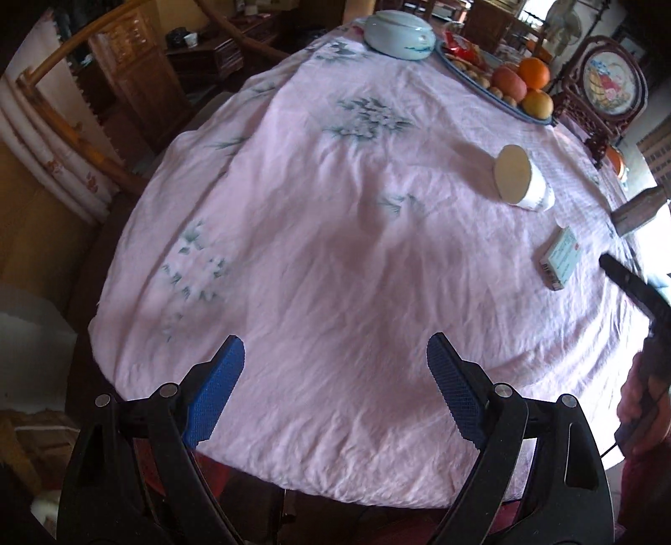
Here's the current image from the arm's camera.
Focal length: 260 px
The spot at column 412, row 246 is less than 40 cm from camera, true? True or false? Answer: True
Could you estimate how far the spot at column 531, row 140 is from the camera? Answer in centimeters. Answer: The camera is 33.0 cm from the spot at column 531, row 140.
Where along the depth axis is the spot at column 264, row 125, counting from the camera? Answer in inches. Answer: 8.8 in, roughly.
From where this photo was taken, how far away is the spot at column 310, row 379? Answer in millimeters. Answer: 179 mm or so.
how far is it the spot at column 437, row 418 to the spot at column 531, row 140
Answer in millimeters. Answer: Roughly 478 mm in a straight line.
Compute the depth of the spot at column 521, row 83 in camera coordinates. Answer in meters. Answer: It's about 0.311 m away.
